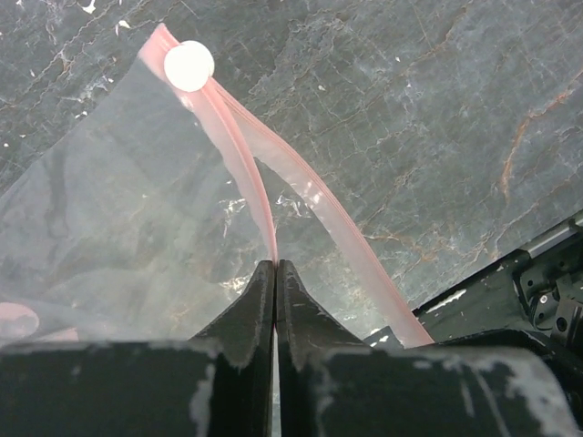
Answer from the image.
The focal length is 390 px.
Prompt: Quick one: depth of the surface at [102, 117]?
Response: About 29.4 centimetres

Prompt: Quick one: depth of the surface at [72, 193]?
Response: About 29.7 centimetres

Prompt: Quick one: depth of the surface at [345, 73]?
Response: About 33.0 centimetres

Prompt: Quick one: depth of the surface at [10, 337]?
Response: About 30.5 centimetres

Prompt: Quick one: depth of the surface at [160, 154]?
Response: About 30.7 centimetres

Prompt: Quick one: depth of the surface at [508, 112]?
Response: About 37.1 centimetres

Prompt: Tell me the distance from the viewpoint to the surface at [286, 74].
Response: About 32.0 centimetres

